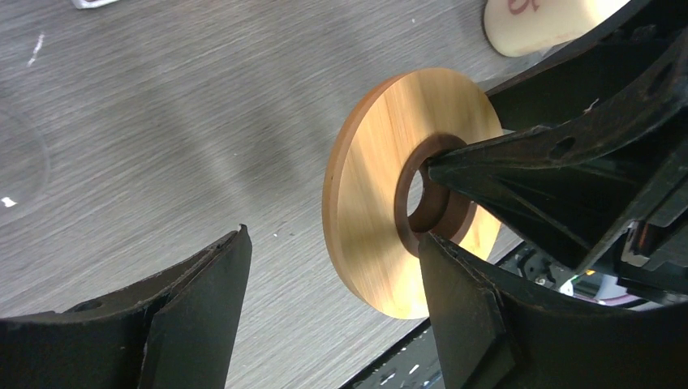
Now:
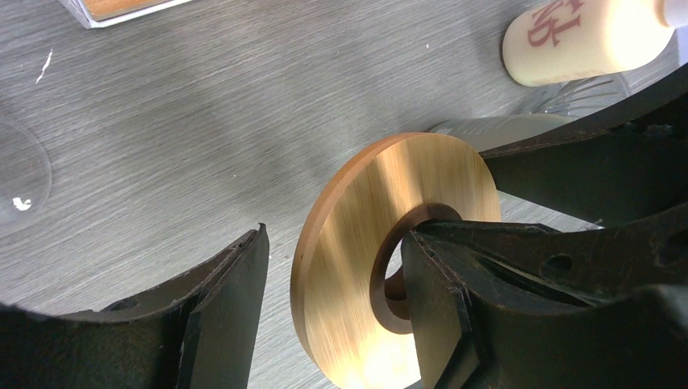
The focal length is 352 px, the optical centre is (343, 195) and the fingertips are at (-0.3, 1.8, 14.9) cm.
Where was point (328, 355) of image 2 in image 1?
[367, 286]
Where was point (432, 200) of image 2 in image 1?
[442, 131]
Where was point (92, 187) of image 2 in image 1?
[91, 171]
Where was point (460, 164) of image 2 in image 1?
[465, 96]
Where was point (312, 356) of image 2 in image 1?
[356, 290]
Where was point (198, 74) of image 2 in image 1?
[193, 54]
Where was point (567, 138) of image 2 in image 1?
[563, 58]
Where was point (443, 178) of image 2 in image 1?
[451, 110]
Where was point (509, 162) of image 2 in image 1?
[511, 95]
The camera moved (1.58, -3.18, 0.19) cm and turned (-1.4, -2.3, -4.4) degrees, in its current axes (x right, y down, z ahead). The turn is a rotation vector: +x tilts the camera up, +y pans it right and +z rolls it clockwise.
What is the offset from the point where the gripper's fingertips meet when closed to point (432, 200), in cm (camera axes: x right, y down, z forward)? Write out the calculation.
Match in image 1: (442, 131)
Lens distortion: small
Corrected for the turn = (442, 131) rotated by (1.4, 2.3, 4.4) degrees = (463, 130)
Disparity in y = 130 − 200 = -70 px
Pixels from centre = 130 − 195 = -65 px
Depth = (focal length × move down − pixels from centre × move ahead) / disparity = (352 × (-3.18) − (-65) × 0.19) / (-70) = (-1119.36 − (-12.35)) / (-70) = -1107.01 / (-70) = 15.8 cm
Right of the camera = (x − centre x) × depth / focal length = (432 − 343) × 15.8 / 352 = 4.0 cm
Down from the camera = (y − centre y) × depth / focal length = (200 − 195) × 15.8 / 352 = 0.2 cm
Offset = (right, down, depth) − fingertips = (4.0, 0.2, 15.8) − (-0.3, 1.8, 14.9) = (4.3, -1.6, 0.9) cm
Would the fingertips close on that exact spot? no
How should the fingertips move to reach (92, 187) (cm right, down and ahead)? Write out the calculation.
Match in image 1: (91, 171)
Lens distortion: small
Corrected for the turn = (91, 171) rotated by (1.4, 2.3, 4.4) degrees = (114, 145)
Disparity in y = 145 − 187 = -42 px
Pixels from centre = 145 − 195 = -50 px
Depth = (focal length × move down − pixels from centre × move ahead) / disparity = (352 × (-3.18) − (-50) × 0.19) / (-42) = (-1119.36 − (-9.5)) / (-42) = -1109.86 / (-42) = 26.4 cm
Right of the camera ≈ -19.1 cm
Down from the camera ≈ -0.6 cm
Offset = (right, down, depth) − fingertips = (-19.1, -0.6, 26.4) − (-0.3, 1.8, 14.9) = (-18.8, -2.4, 11.5) cm
Would the fingertips close on that exact spot? no
